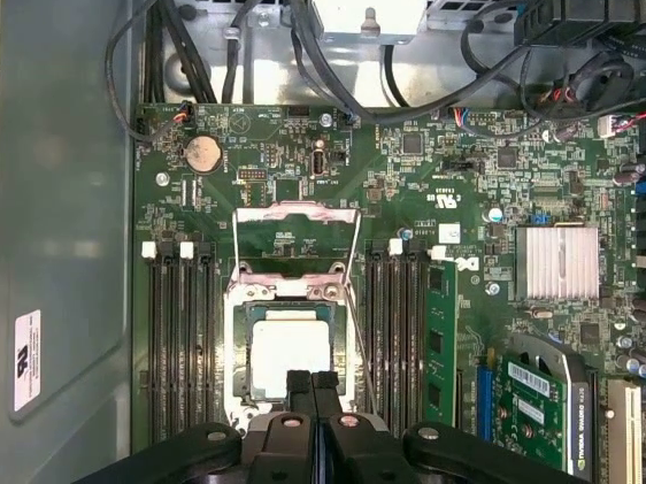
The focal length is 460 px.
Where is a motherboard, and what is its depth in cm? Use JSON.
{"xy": [437, 259], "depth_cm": 25.1}
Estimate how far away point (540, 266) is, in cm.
26.1
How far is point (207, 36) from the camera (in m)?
0.28
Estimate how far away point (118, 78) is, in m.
0.24
